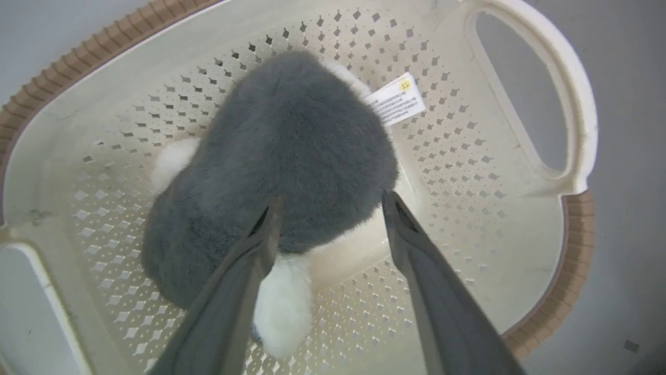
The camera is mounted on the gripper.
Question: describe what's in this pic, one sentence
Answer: A gripper's two fingers reach over a cream plastic basket holding a fuzzy dark grey and white plush item with a white tag.

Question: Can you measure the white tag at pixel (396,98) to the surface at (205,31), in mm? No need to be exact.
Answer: 135

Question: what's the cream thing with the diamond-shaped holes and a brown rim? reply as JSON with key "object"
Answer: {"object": "basket"}

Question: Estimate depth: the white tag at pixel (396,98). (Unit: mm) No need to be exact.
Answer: 184

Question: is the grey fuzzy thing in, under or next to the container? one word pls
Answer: In

